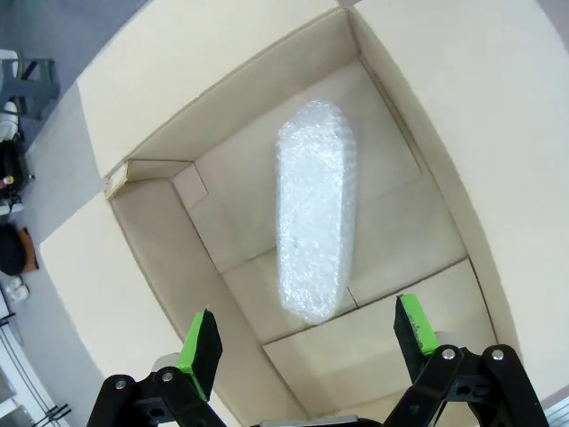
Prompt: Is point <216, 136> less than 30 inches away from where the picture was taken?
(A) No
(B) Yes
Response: B

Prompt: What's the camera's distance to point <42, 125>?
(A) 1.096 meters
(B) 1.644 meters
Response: B

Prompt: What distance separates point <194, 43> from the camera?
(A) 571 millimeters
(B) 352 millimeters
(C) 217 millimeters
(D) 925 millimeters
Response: C

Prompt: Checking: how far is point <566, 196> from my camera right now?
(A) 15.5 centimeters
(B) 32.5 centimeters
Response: A

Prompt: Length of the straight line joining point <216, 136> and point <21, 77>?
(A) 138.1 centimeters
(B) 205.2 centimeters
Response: B

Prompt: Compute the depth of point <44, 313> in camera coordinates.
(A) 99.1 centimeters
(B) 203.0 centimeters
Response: B

